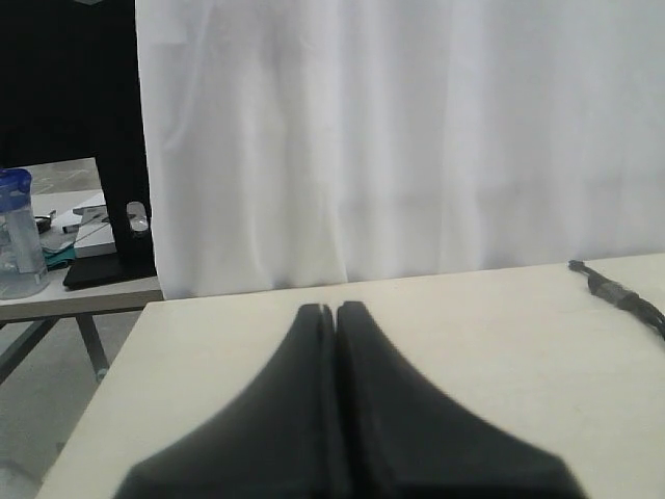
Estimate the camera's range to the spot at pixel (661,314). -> 55.7 cm.
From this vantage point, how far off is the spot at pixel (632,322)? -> 57.0 cm.
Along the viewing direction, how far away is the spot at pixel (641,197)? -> 71.5 cm.
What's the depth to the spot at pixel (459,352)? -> 53.9 cm.
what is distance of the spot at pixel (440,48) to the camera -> 63.0 cm.
